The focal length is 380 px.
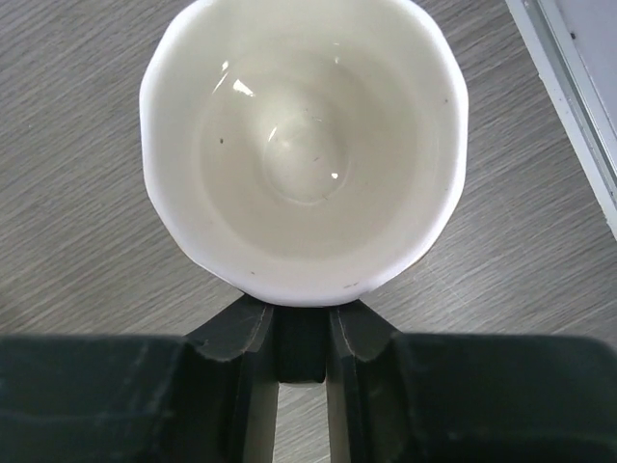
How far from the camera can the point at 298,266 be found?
0.102 m

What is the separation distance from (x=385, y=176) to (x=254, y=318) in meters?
0.055

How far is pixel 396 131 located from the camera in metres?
0.107

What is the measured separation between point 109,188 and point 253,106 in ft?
0.432

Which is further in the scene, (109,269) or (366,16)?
(109,269)

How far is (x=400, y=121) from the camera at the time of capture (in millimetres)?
105

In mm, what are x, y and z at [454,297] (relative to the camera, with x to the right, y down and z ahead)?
(82, 38, 214)

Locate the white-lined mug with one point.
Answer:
(304,145)

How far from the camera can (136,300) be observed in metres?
0.213

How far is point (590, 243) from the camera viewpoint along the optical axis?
0.211 m

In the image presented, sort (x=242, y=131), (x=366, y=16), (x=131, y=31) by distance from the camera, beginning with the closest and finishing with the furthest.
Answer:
1. (x=366, y=16)
2. (x=242, y=131)
3. (x=131, y=31)

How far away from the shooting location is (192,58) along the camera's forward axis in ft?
0.305

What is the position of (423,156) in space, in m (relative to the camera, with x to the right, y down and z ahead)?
(0.030, -0.020, 0.101)

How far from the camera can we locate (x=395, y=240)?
98 mm

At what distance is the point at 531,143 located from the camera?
204 mm

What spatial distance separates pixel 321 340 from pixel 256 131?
66mm

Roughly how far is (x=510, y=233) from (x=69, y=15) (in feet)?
0.866

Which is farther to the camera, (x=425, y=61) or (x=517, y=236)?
(x=517, y=236)
